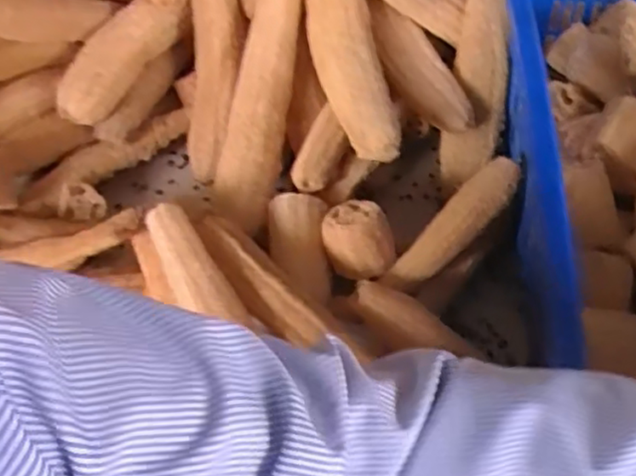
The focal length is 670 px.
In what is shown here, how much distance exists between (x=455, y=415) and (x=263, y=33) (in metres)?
0.851

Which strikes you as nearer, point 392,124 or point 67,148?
point 392,124

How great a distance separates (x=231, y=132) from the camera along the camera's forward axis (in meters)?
1.008

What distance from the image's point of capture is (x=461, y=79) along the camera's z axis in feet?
3.346

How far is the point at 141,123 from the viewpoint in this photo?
114.0cm

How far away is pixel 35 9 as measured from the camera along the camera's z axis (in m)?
1.106

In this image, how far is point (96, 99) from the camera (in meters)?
1.099

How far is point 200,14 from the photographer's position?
1144 mm

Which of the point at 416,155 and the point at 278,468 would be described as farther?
the point at 416,155

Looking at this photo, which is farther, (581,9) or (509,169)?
(581,9)

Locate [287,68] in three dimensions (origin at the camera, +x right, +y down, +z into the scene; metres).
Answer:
(-0.039, -0.251, 1.022)

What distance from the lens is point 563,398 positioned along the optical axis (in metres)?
0.283

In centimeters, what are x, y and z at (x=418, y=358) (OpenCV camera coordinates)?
(4.8, 5.7, 31.4)

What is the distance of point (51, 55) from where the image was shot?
1.118 metres

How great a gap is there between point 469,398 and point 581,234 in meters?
0.529

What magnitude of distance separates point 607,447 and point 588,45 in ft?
2.592

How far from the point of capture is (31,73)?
1137 millimetres

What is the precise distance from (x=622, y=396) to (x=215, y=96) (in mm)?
1011

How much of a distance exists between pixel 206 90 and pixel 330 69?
29.1 centimetres

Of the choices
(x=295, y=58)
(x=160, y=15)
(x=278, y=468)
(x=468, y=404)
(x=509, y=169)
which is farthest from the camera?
(x=160, y=15)

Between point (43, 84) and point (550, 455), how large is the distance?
1.045m

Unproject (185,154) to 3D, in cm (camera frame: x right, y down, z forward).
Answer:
(-21.9, -14.5, 123.5)

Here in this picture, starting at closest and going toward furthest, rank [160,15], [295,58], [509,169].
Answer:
[509,169] → [295,58] → [160,15]
